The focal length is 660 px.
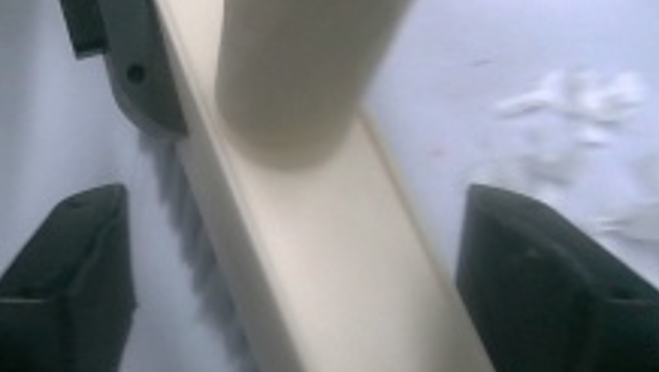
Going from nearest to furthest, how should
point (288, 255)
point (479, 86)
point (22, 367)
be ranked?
point (22, 367)
point (288, 255)
point (479, 86)

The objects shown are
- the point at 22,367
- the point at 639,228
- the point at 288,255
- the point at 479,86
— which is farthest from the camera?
the point at 479,86

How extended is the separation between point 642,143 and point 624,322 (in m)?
0.250

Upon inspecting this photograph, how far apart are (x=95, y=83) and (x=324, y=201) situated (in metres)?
0.191

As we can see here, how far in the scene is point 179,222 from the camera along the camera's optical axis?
0.229 meters

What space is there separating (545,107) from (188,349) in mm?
192

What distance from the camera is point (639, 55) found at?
1.121ft

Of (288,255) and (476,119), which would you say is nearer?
(288,255)

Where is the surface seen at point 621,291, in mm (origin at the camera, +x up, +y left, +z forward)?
(-12, -33, 79)

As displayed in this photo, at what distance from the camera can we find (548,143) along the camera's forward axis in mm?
292

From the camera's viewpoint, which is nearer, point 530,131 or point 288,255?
point 288,255

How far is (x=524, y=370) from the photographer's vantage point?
9.1cm

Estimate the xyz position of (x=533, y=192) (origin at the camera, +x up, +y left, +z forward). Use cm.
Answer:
(-0.3, -8.0, 27.4)

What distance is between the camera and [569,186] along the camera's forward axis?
28.0 cm

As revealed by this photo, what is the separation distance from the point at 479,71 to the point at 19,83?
19.9 centimetres

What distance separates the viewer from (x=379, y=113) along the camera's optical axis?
0.923ft

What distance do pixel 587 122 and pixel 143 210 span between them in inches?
7.76

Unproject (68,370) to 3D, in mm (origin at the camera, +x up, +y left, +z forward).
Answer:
(-21, 29, 70)

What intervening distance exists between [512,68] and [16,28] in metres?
0.221

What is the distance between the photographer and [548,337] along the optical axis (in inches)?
3.38

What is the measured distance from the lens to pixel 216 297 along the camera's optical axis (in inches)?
8.48

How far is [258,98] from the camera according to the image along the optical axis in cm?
9.3
